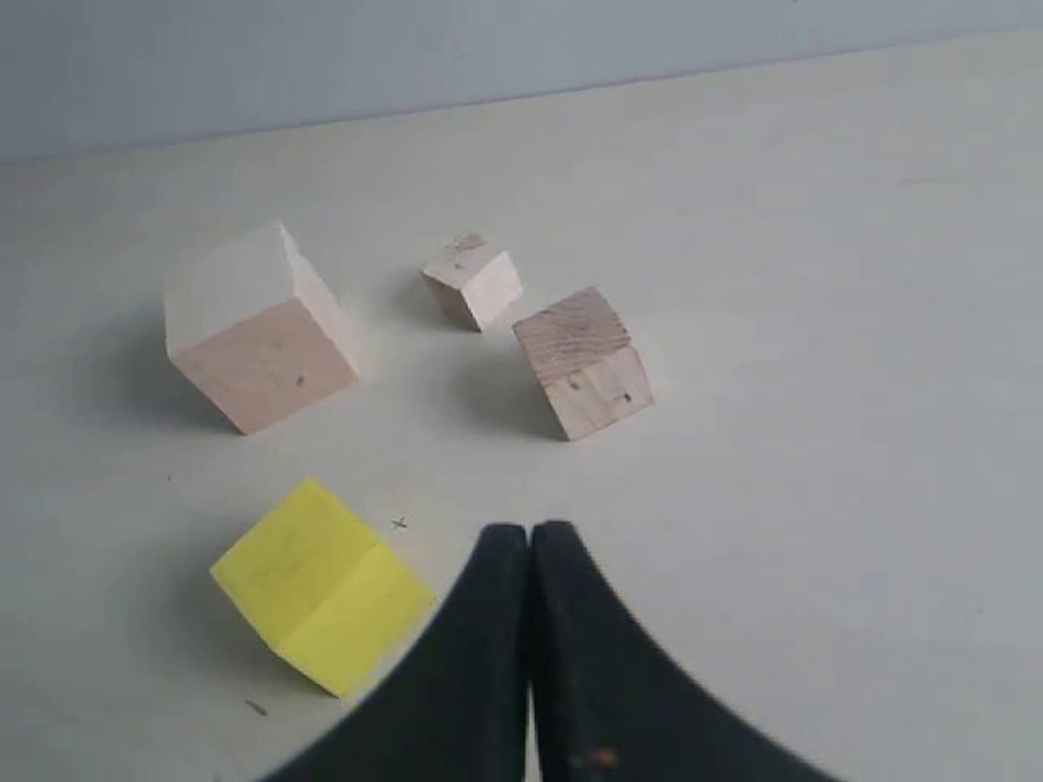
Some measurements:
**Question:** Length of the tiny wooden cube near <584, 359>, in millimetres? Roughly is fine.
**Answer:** 68

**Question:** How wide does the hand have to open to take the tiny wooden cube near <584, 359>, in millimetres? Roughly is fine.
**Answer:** 46

